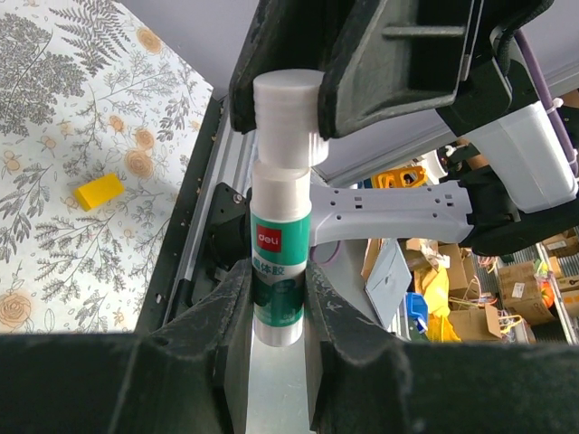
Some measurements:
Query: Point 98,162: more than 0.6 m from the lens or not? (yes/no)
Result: no
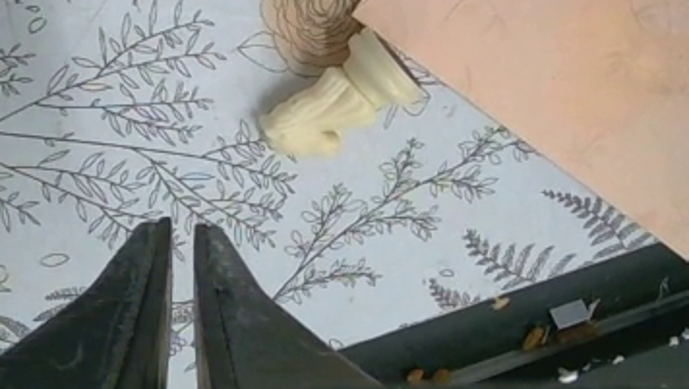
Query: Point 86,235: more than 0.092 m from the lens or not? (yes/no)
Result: yes
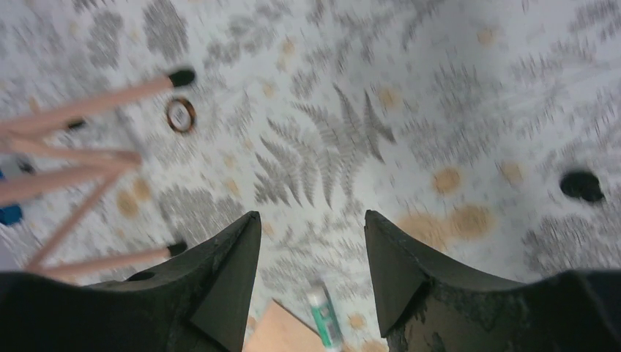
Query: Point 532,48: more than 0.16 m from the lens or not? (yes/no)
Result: yes
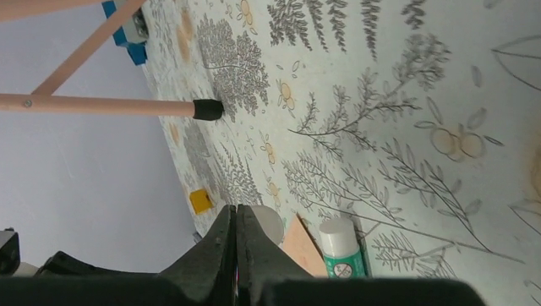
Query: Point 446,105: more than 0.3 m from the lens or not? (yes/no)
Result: no
